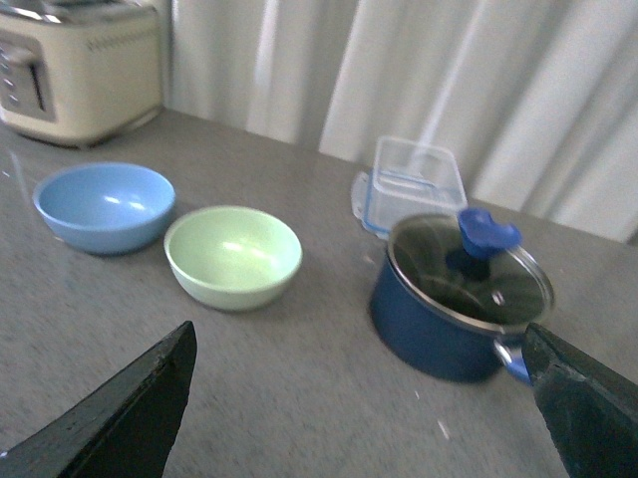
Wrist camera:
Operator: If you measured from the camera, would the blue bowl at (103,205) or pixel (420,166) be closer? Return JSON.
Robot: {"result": "blue bowl at (103,205)"}
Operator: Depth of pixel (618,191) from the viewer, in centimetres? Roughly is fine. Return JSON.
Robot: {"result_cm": 67}
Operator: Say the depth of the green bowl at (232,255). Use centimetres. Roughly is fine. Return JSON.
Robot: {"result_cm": 46}
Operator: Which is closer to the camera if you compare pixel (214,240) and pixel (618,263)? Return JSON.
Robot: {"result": "pixel (214,240)"}
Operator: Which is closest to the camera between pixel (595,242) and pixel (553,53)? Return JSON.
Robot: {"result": "pixel (553,53)"}
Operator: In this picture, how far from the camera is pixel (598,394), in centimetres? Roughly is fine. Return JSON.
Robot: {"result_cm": 8}
